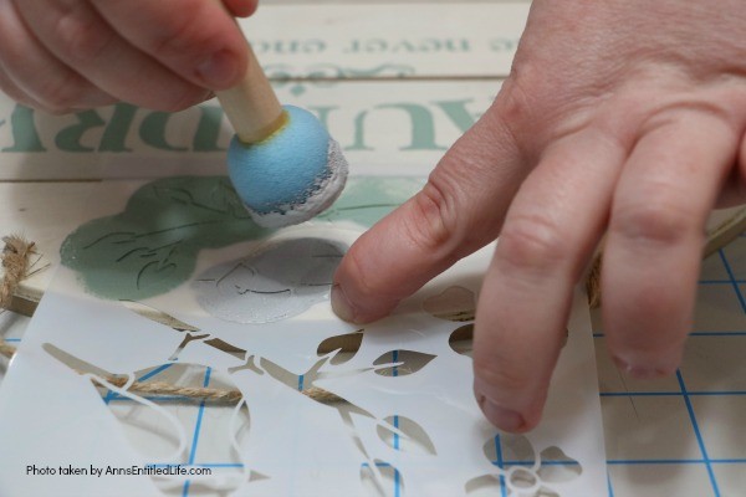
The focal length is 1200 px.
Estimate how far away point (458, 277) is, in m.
0.361
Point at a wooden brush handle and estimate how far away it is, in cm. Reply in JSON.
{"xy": [253, 104], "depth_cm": 34.0}
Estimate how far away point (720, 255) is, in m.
0.391
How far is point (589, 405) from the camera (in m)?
0.328
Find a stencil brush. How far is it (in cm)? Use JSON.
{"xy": [279, 154], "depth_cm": 34.1}
